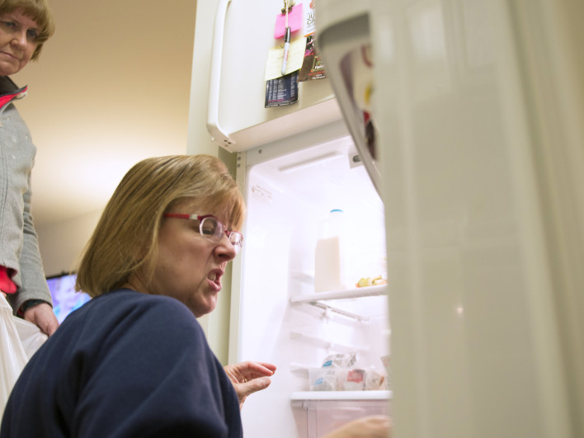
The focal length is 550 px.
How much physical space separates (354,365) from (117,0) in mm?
2169

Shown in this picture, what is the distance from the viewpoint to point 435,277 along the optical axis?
317 millimetres

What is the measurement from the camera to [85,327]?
0.56m

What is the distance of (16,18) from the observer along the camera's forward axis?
4.16 feet

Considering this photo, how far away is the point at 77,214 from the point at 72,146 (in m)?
1.51

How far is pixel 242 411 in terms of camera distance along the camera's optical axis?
1.33 meters

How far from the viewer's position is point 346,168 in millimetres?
1519

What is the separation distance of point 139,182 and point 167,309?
1.14 ft

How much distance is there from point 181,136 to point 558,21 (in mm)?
3982

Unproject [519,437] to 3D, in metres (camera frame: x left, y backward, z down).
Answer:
(-0.11, -0.28, 0.11)

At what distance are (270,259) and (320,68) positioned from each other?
0.56 meters

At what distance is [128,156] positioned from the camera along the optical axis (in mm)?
4418

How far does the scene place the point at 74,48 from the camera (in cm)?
310

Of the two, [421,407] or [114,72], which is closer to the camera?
[421,407]

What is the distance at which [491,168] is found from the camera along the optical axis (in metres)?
0.32

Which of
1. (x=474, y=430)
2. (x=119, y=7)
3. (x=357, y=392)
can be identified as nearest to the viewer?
(x=474, y=430)

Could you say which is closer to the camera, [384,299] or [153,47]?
[384,299]

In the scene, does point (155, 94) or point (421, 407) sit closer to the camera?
point (421, 407)

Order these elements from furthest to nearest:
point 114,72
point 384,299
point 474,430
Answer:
1. point 114,72
2. point 384,299
3. point 474,430

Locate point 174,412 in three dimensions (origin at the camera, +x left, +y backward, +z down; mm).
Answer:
(96, -445, 158)

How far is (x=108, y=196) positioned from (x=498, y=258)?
5.04m

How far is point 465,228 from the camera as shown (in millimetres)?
316

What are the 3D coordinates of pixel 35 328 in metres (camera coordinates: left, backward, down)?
(0.53, -1.11, 0.23)
